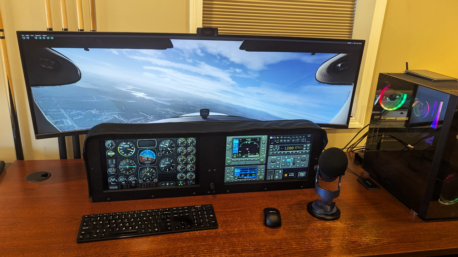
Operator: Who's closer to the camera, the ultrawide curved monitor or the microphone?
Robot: the microphone
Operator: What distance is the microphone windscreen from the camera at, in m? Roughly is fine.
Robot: Estimated at 1.3 m.
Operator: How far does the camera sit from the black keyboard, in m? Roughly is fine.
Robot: I'd estimate 1.3 m.
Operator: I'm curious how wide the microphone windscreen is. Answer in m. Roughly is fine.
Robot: Roughly 0.1 m.
